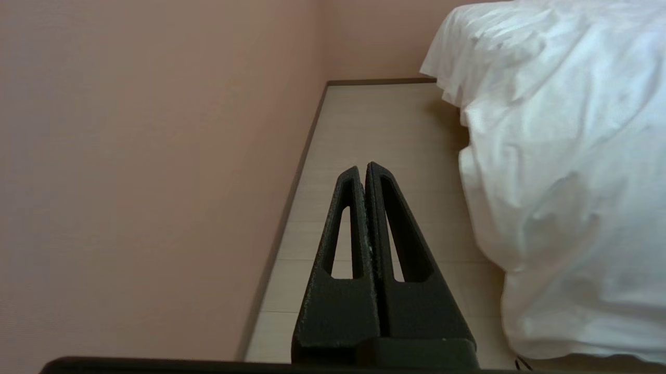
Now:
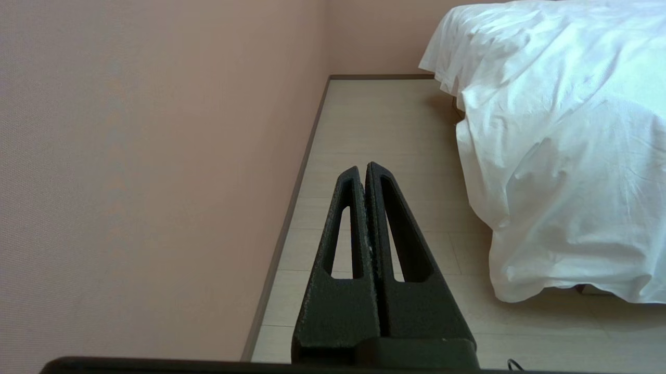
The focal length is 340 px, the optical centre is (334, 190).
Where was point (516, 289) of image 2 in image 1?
[536, 346]
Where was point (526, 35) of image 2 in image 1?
[540, 40]
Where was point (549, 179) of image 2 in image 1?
[577, 223]
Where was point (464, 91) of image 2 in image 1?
[469, 109]
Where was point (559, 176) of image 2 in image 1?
[590, 220]
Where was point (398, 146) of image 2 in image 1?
[398, 159]
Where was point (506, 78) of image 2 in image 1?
[518, 94]
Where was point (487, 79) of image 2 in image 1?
[496, 94]
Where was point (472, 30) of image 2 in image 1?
[477, 33]
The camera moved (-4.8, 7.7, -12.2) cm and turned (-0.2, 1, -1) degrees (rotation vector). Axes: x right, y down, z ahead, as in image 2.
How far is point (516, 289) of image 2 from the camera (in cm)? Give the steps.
Same point in image 1: (536, 346)
Lens distortion: small
Corrected for the turn = (536, 346) rotated by (0.2, -1, 1) degrees = (525, 346)
Shift in y = 346 - 289 = 57 px
Pixels from centre = 346 - 190 = 156 px
Depth = (focal length * move down - pixels from centre * move ahead) / shift = (340 * 7.7 - 156 * (-12.2)) / 57 = (2618 - (-1903.2)) / 57 = 4521.2 / 57 = 79.3 cm
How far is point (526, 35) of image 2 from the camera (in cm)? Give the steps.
Same point in image 1: (540, 40)
Lens distortion: small
Corrected for the turn = (540, 40) rotated by (0.2, -1, 1) degrees = (535, 44)
Shift in x = 535 - 526 = 9 px, too small to triangulate
Depth ≈ 94.8 cm
